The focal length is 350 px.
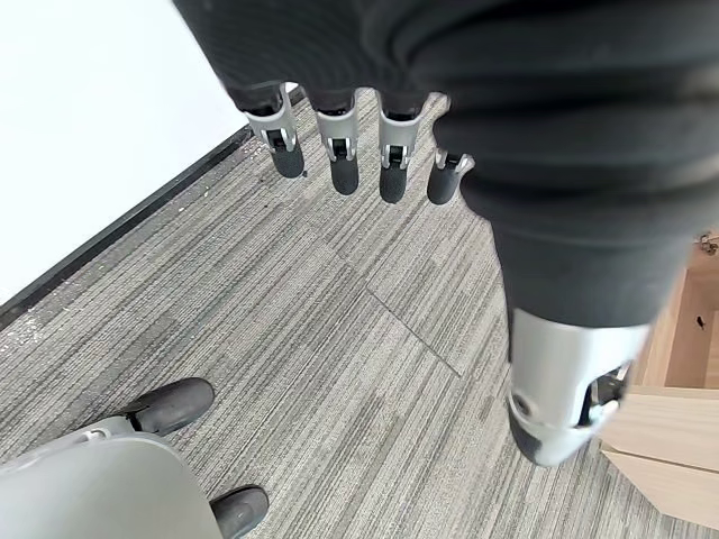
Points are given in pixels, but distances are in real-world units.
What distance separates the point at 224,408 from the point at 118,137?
1.357ft

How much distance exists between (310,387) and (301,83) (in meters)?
0.612

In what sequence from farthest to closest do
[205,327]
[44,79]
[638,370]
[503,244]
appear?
[638,370] > [205,327] > [44,79] > [503,244]

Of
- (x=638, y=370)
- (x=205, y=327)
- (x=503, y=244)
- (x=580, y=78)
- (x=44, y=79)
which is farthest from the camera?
(x=638, y=370)

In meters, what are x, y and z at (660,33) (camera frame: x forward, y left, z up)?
(0.042, -0.035, 0.031)

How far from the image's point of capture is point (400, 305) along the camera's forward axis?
76.2 cm

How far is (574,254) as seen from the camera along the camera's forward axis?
0.211 feet

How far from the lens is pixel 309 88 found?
0.082 meters

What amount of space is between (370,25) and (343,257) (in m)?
0.663

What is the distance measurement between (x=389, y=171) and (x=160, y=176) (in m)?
0.515

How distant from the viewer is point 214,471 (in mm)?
557

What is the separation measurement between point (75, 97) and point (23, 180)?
11.3 cm

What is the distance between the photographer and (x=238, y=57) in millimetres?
76

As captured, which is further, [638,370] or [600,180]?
[638,370]

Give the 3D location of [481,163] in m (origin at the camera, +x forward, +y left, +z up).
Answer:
(0.069, -0.022, 0.024)

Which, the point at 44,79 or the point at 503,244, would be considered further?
the point at 44,79

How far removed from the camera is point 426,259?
0.822m

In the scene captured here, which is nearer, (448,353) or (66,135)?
(66,135)

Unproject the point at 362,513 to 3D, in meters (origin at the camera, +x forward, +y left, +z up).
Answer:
(0.638, 0.009, -0.406)

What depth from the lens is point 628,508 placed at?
0.995 metres

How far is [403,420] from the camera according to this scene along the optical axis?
0.709 metres

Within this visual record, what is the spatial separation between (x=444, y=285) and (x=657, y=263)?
2.566ft

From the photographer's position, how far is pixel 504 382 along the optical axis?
0.859 m
